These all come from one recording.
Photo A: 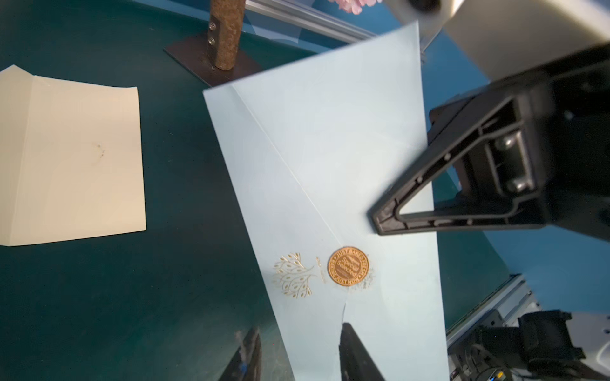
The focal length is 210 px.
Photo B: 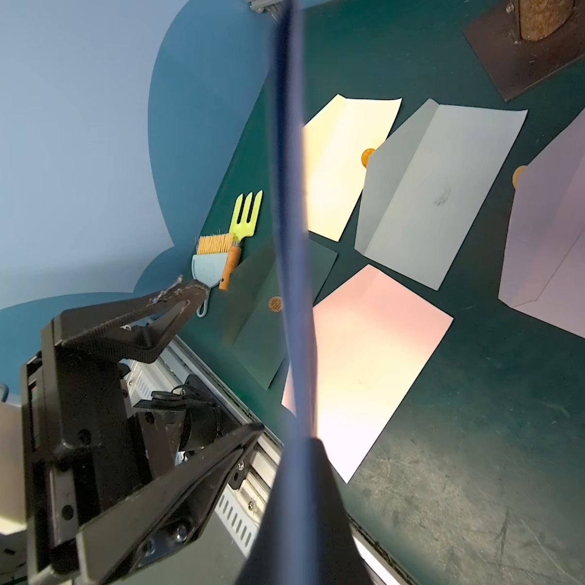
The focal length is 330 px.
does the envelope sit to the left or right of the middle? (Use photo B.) right
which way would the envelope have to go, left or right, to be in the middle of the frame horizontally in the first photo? right
